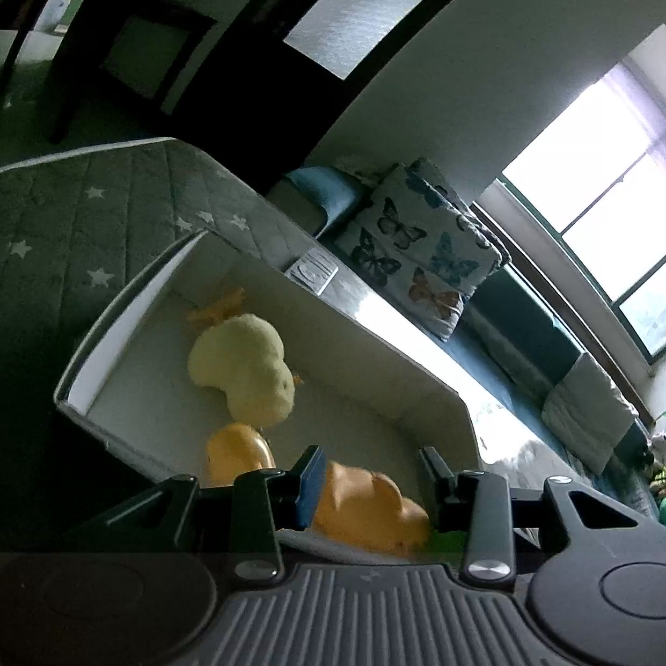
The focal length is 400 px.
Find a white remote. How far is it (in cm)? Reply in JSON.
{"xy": [311, 272], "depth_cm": 45.8}
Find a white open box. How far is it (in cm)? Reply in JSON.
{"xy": [118, 315], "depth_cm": 16.8}
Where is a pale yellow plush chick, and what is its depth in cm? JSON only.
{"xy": [241, 368], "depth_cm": 24.1}
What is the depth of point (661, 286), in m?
2.414
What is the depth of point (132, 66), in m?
1.607
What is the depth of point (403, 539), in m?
0.238
